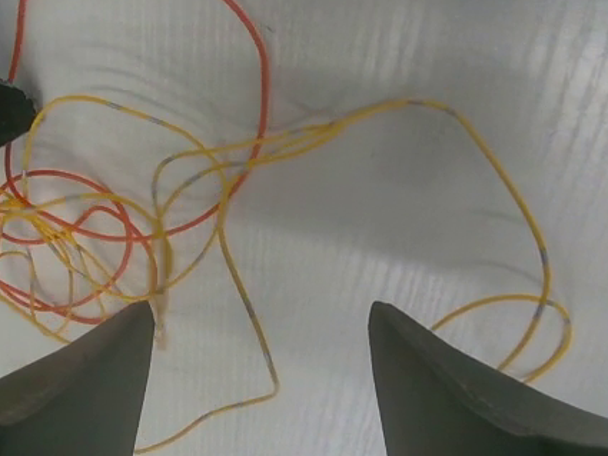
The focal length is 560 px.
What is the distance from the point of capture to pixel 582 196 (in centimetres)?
17.0

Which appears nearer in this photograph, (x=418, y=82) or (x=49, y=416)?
(x=49, y=416)

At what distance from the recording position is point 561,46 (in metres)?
0.161

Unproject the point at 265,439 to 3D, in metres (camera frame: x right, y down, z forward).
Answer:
(-0.015, 0.087, 0.228)

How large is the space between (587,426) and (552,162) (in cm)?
11.1

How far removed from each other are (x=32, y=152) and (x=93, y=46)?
0.050m

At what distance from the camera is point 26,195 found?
0.716 feet

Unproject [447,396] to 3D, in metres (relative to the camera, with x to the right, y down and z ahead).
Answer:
(0.023, 0.026, 0.089)

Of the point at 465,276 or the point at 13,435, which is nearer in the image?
the point at 13,435

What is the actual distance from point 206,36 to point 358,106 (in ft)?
0.179

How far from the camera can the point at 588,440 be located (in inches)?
2.49

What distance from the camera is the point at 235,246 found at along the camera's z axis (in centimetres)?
20.4

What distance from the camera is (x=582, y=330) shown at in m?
0.183

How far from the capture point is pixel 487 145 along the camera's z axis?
0.173 metres

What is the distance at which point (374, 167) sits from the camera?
18.4 centimetres
